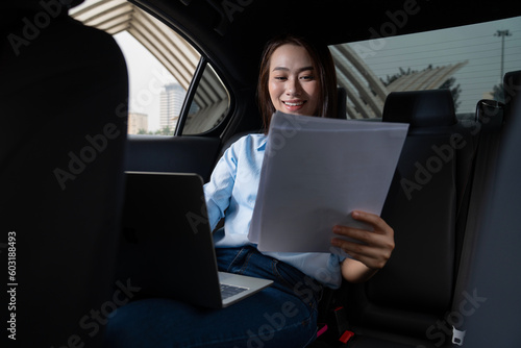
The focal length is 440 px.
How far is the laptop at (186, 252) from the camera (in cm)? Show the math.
Opposite edges: (116, 281), (271, 281)
Physical size: about 28.1 cm
Size in pixels = 271 - 116 = 155 px
Distance = focal length * physical size / size in pixels = 440 * 28.1 / 155 = 79.8 cm
